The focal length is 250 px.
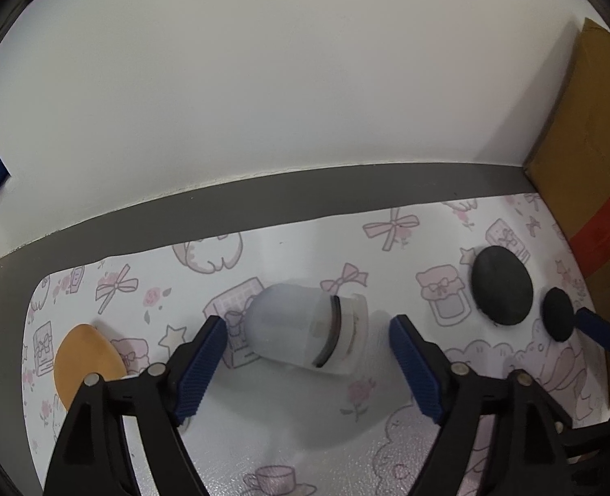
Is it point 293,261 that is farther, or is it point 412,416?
point 293,261

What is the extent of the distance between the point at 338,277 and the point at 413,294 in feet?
0.14

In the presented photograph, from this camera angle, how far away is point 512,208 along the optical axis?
0.539 feet

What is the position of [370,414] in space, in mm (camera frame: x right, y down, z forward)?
(30, 78, 95)

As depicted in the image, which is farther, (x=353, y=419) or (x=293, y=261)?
(x=293, y=261)

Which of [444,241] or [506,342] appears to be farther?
[444,241]

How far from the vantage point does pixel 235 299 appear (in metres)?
0.13

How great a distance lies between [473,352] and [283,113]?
18.3 centimetres

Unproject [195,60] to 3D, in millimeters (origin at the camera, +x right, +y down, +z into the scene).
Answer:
(-60, -103, 99)

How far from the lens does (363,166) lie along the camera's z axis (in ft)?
0.60

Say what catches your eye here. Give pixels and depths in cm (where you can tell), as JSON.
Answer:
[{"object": "orange puff", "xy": [83, 363]}, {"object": "patterned mat", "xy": [323, 430], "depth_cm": 9.2}, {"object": "frosted white jar", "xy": [302, 328], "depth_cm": 10.3}, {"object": "large puff", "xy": [501, 285], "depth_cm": 11.3}, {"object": "small puff", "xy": [558, 314]}]

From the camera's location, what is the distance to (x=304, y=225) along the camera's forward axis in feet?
0.50

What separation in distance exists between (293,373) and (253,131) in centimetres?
14.5

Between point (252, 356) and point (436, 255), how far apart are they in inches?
4.79

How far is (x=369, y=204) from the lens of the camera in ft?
0.54

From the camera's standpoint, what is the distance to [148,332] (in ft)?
0.38

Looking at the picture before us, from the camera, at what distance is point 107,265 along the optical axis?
0.14 metres

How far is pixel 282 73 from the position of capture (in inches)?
4.66
